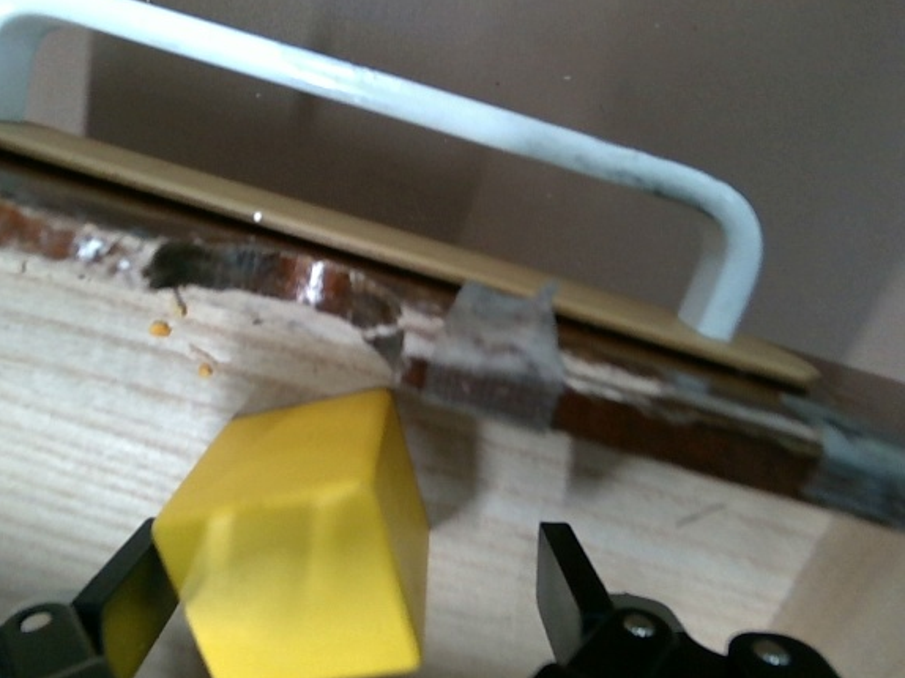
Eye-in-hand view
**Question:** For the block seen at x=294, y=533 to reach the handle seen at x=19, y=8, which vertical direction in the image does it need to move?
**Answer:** up

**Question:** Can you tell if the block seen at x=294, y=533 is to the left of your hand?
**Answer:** yep

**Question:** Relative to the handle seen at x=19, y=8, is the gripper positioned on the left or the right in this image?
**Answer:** right

